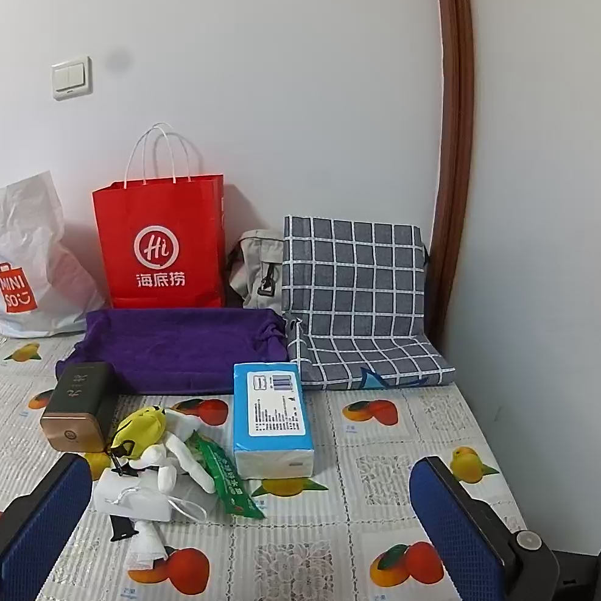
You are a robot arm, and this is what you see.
Prompt: Copying the photo's arrangement of the white plush toy at (170, 458) and the blue tissue pack at (273, 416) onto a shelf, which side would the blue tissue pack at (273, 416) occupy, right or left?
Response: right

Prompt: Cropping steadily from the right border, which object starts losing pixels first: the white plush toy at (170, 458) or the blue tissue pack at (273, 416)?
Response: the blue tissue pack

